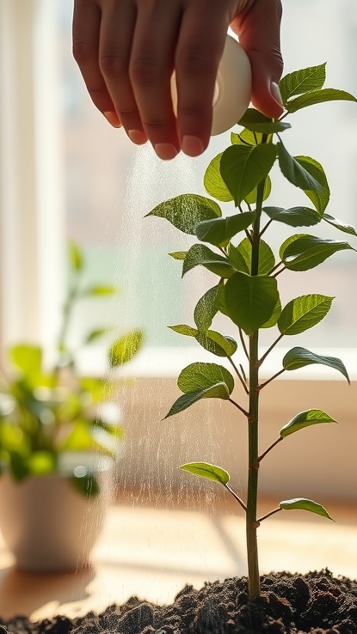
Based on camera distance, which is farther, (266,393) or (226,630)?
(266,393)

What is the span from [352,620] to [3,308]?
1.47 metres

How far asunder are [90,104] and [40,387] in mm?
821

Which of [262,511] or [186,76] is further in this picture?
[262,511]

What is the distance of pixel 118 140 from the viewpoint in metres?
2.09

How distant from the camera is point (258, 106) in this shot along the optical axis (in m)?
0.59

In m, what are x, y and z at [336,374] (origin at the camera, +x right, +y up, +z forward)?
(0.30, -0.11, 1.66)

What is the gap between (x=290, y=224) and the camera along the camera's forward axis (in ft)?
1.97

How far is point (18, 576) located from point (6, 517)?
0.35 ft

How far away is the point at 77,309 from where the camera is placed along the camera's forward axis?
2.17 m

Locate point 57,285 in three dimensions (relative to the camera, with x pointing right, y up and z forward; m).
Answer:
(-0.30, 0.08, 2.17)

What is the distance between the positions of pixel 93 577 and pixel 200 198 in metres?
0.32

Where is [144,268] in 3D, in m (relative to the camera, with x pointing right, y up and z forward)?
(-0.03, 0.04, 0.65)

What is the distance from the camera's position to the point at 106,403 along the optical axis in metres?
0.71

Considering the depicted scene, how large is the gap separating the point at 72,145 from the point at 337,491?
107cm

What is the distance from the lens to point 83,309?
216 cm

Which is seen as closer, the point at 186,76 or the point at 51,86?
the point at 186,76

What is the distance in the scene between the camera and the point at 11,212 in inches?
81.3

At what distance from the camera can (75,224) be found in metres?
2.20

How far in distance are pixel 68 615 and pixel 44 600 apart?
0.16 meters

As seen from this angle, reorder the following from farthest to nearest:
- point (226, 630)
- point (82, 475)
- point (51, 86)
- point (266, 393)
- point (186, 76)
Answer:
point (51, 86), point (266, 393), point (82, 475), point (226, 630), point (186, 76)

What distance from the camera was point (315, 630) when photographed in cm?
62

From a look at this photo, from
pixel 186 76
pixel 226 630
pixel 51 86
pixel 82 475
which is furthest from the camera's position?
pixel 51 86
